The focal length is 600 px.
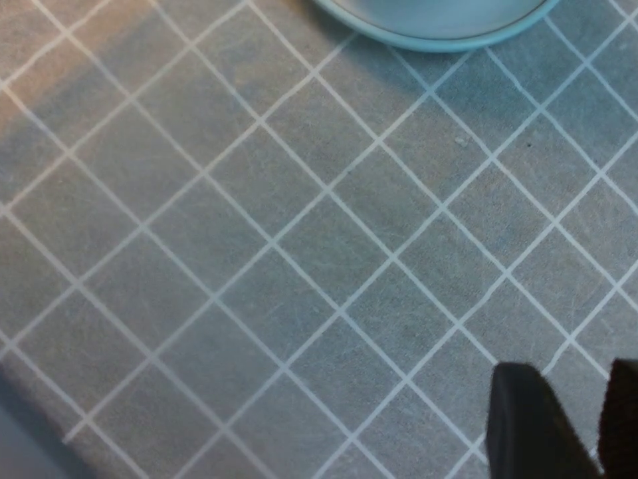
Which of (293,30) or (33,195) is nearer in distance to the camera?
(33,195)

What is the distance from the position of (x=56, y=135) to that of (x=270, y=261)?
0.116 meters

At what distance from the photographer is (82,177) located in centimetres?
29.4

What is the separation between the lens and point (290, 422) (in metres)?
0.289

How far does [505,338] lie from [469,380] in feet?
0.093

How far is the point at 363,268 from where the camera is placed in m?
0.302

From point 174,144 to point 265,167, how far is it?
0.045 metres

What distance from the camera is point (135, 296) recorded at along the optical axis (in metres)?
0.289

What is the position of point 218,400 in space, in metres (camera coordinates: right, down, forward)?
(-0.047, 0.076, 0.287)

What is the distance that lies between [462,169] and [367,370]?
0.115 m

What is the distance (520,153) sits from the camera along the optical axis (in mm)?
319

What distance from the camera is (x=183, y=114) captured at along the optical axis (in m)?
0.302

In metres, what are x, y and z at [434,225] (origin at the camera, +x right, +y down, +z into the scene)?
(0.060, -0.007, 0.309)

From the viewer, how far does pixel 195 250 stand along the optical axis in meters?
0.295

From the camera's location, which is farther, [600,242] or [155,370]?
[600,242]

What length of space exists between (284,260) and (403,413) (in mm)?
96

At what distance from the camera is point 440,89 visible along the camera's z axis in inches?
12.54

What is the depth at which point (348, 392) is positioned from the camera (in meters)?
0.294

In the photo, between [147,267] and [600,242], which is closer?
[147,267]

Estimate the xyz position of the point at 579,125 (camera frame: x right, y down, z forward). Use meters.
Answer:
(0.142, -0.063, 0.325)

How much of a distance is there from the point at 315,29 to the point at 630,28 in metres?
0.179
